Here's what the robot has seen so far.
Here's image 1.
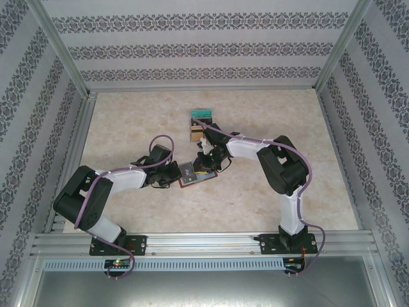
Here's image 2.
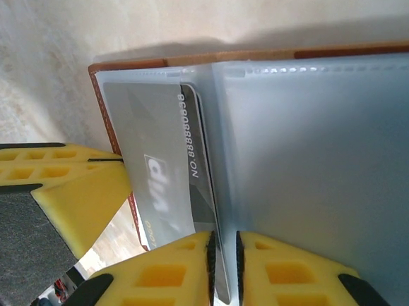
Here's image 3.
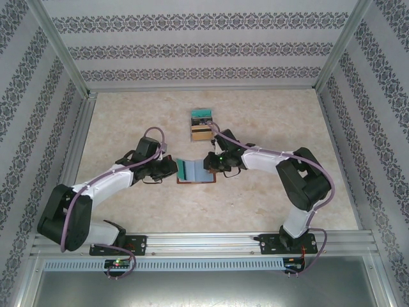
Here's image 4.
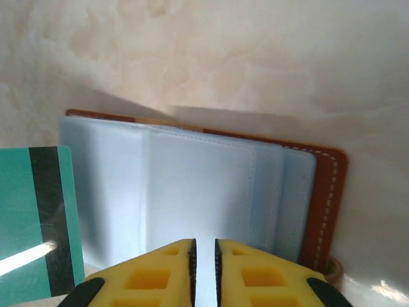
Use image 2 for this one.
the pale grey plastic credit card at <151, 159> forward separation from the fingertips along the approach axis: 2.7 cm
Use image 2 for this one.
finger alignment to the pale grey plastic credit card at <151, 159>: Left by 3.0 cm; up by 1.8 cm
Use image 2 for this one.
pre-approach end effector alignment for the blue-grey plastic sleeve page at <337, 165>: Right by 2.4 cm; up by 4.1 cm
